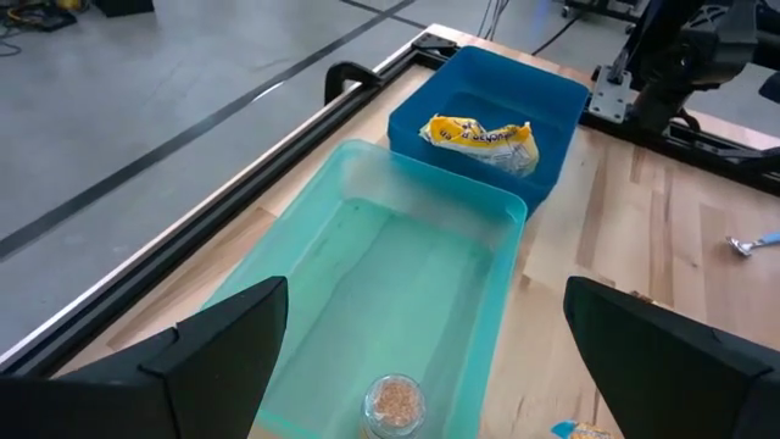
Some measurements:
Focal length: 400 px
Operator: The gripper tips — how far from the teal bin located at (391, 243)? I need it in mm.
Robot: The distance from the fingertips to the teal bin located at (391, 243) is 283 millimetres.
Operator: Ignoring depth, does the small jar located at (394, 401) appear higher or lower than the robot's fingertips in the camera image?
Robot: The small jar located at (394, 401) is lower in the camera image.
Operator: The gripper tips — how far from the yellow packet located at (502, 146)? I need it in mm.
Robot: The distance from the fingertips to the yellow packet located at (502, 146) is 313 millimetres.
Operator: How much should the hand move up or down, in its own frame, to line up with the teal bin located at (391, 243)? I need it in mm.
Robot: The gripper's vertical error to the teal bin located at (391, 243), expressed in its own frame, is 97 millimetres down.
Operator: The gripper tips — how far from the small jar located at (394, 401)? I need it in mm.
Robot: The distance from the fingertips to the small jar located at (394, 401) is 152 millimetres.
